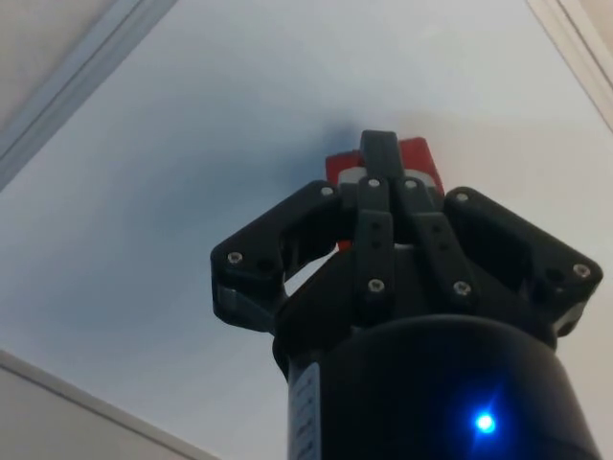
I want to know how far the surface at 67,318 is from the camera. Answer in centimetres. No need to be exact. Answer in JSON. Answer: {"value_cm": 36}
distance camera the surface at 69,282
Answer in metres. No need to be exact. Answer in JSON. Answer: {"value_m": 0.34}
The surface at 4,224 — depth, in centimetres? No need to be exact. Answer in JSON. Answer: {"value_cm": 31}
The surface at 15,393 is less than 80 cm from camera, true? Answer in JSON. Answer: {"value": true}
